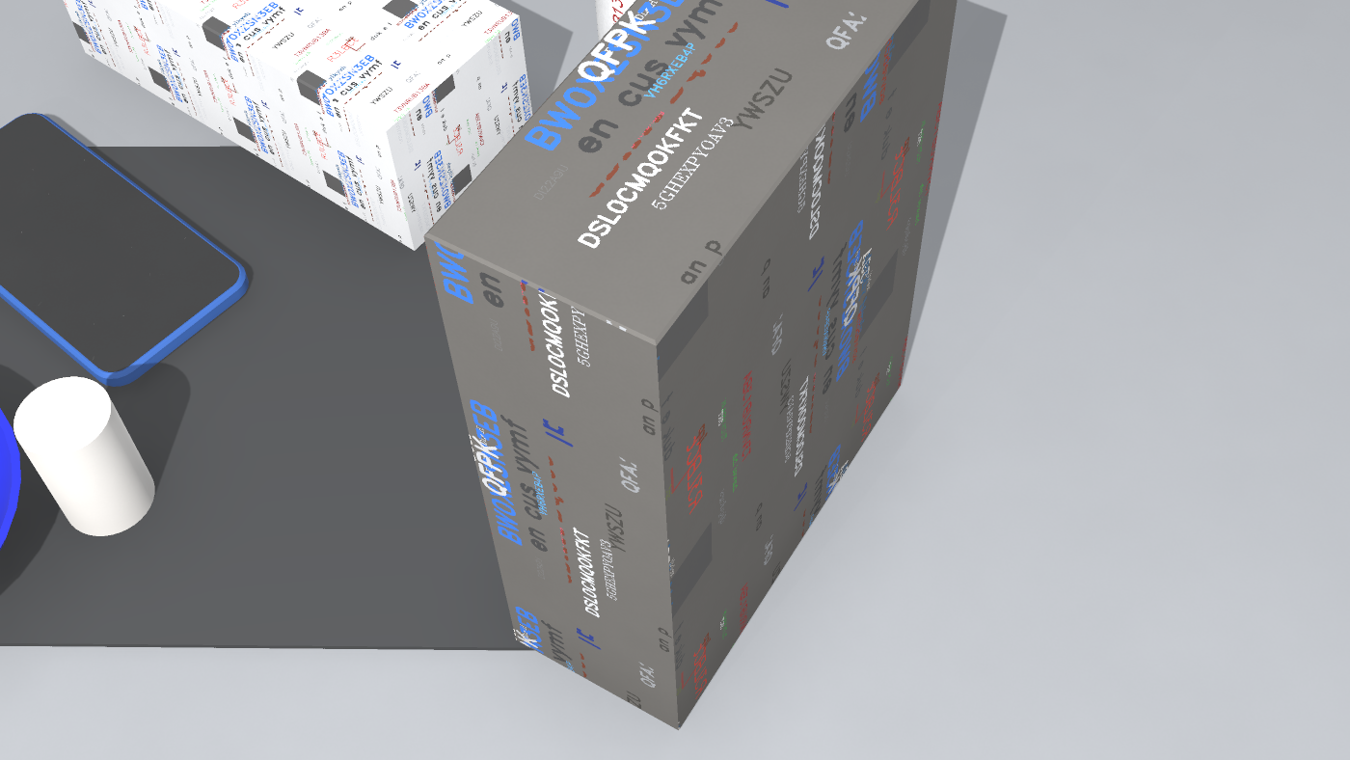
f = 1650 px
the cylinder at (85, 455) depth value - 55cm
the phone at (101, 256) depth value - 66cm
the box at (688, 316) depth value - 38cm
